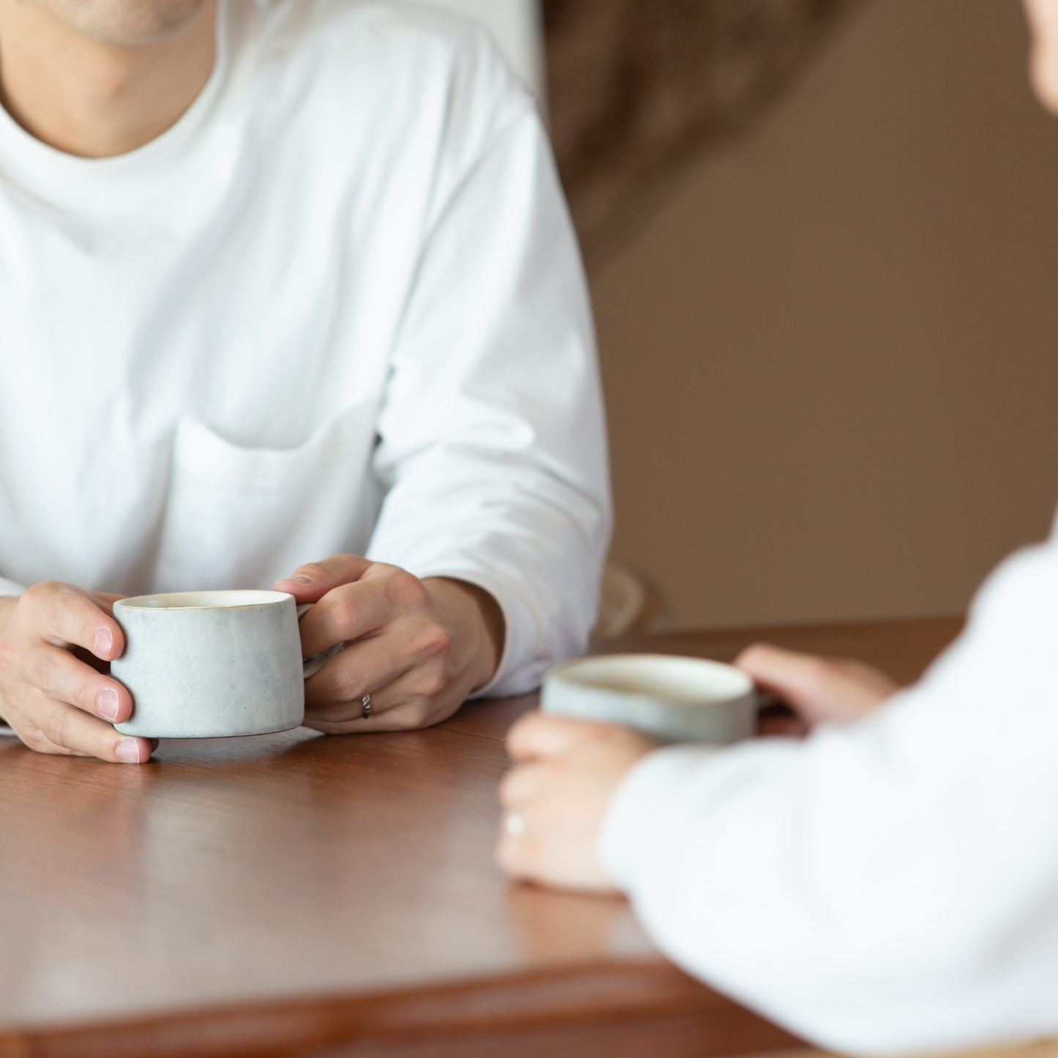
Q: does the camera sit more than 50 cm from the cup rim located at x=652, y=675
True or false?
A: true
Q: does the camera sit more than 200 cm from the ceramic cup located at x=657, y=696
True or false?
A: false
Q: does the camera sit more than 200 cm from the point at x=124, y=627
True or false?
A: false
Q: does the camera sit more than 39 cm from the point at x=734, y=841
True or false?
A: true
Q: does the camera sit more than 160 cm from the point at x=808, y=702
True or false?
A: false
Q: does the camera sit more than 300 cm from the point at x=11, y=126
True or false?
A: false
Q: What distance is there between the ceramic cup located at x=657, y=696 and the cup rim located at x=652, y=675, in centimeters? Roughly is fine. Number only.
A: 5
